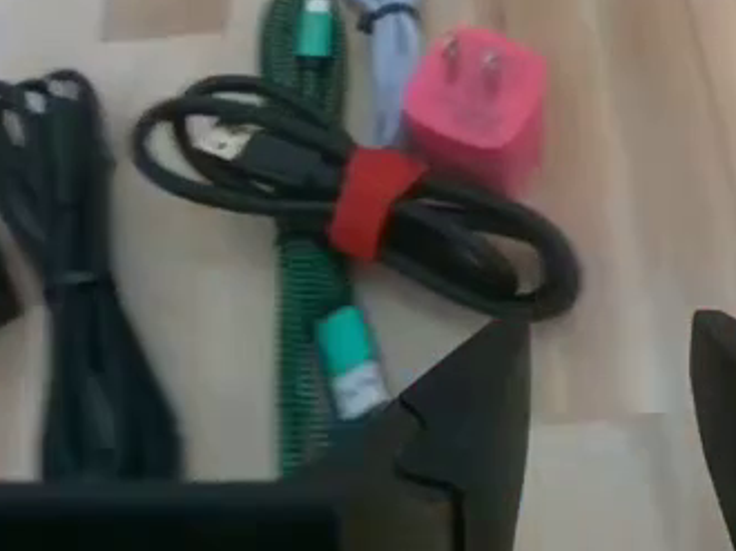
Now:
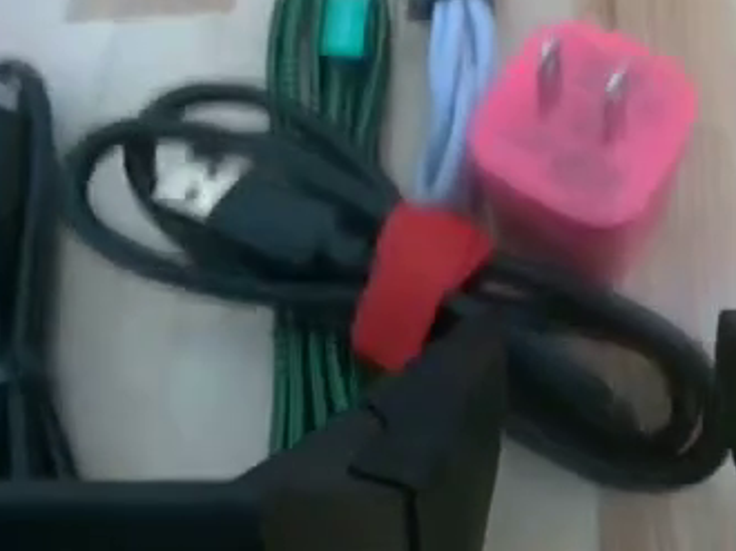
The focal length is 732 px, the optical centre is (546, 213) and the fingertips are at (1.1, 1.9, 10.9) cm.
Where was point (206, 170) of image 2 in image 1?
[228, 131]
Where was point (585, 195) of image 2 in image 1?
[478, 131]
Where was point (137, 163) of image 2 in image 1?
[178, 129]
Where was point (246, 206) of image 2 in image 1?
[258, 152]
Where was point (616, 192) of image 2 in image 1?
[498, 128]
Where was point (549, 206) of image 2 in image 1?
[456, 139]
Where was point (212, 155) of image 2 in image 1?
[231, 121]
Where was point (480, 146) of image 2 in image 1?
[411, 107]
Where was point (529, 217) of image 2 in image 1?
[444, 149]
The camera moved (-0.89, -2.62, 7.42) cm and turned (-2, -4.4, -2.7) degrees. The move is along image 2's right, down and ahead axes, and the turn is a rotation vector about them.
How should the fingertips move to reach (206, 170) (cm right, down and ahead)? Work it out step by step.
Match in image 1: (228, 131)
Lens distortion: small
Corrected for the turn = (228, 131) rotated by (2, 4.4, 2.7) degrees = (296, 95)
Parallax in x = 296 - 206 = 90 px
Pixels from centre = 296 - 546 = -250 px
Depth = (focal length · move right - pixels from centre · move ahead) / parallax = (732 · (-0.89) - (-250) · 7.42) / 90 = (-651.48 - (-1855)) / 90 = 1203.52 / 90 = 13.4 cm
Right of the camera = (x - centre x) · depth / focal length = (206 - 546) · 13.4 / 732 = -6.2 cm
Down from the camera = (y - centre y) · depth / focal length = (170 - 213) · 13.4 / 732 = -0.8 cm
Offset = (right, down, depth) - fingertips = (-6.2, -0.8, 13.4) - (1.1, 1.9, 10.9) = (-7.3, -2.7, 2.5) cm
Between the fingers? no
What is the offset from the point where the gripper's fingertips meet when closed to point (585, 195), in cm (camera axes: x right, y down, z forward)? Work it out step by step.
Match in image 1: (478, 131)
Lens distortion: small
Corrected for the turn = (478, 131) rotated by (2, 4.4, 2.7) degrees = (539, 104)
Parallax in y = 104 - 195 = -91 px
Pixels from centre = 104 - 213 = -109 px
Depth = (focal length · move down - pixels from centre · move ahead) / parallax = (732 · (-2.62) - (-109) · 7.42) / (-91) = (-1917.84 - (-808.78)) / (-91) = -1109.06 / (-91) = 12.2 cm
Right of the camera = (x - centre x) · depth / focal length = (585 - 546) · 12.2 / 732 = 0.6 cm
Down from the camera = (y - centre y) · depth / focal length = (195 - 213) · 12.2 / 732 = -0.3 cm
Offset = (right, down, depth) - fingertips = (0.6, -0.3, 12.2) - (1.1, 1.9, 10.9) = (-0.5, -2.2, 1.3) cm
Between the fingers? no
